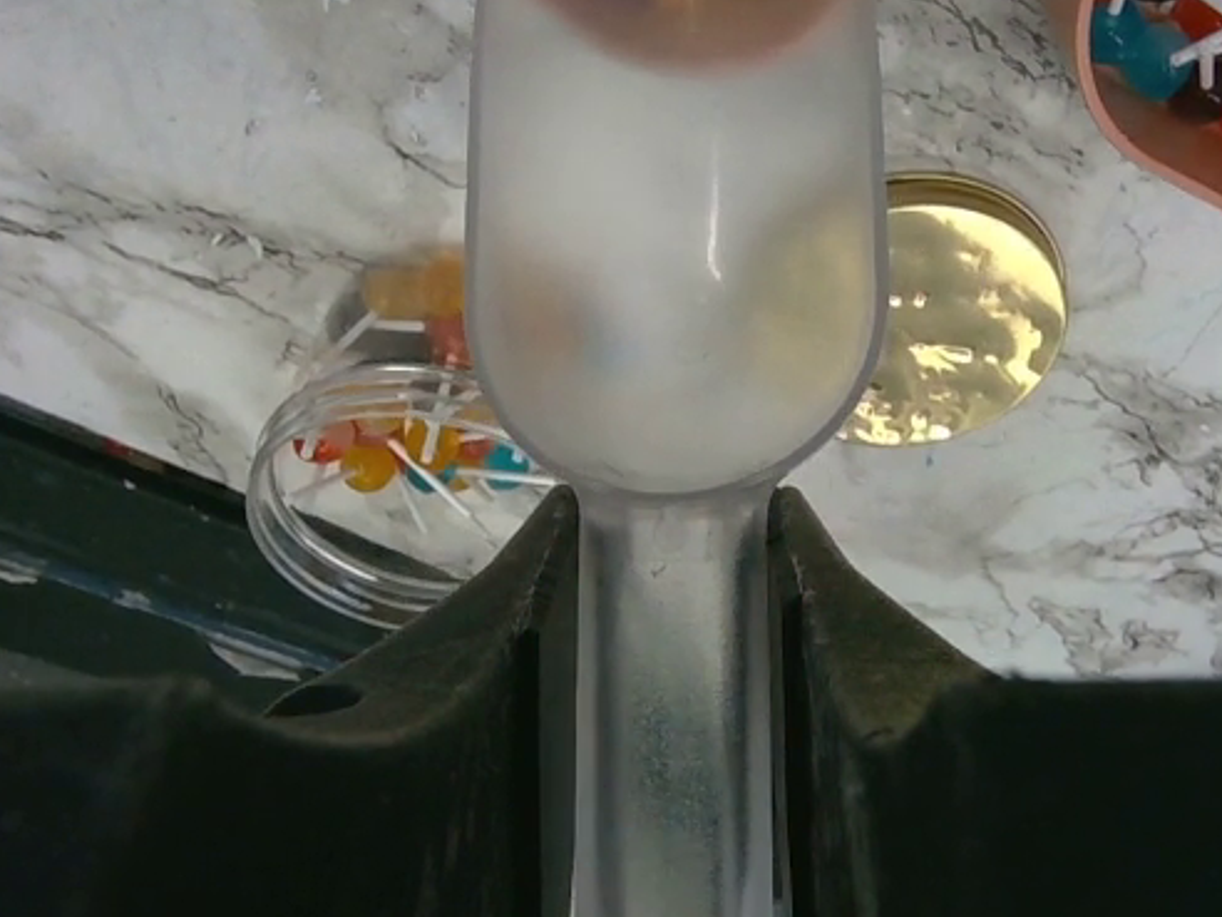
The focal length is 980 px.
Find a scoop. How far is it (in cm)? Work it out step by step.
Pixel: (681, 252)
Opposite edges: (478, 370), (868, 370)
Apparent span = 868 − 478 = 390 px
Actual span ≈ 5.1 cm
Distance = focal length × actual span / apparent span = 980 × 5.1 / 390 = 12.8 cm
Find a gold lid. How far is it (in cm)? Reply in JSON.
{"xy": [974, 334], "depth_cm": 25.6}
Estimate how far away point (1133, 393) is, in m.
0.28
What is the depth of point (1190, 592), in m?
0.35
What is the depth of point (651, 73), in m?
0.12
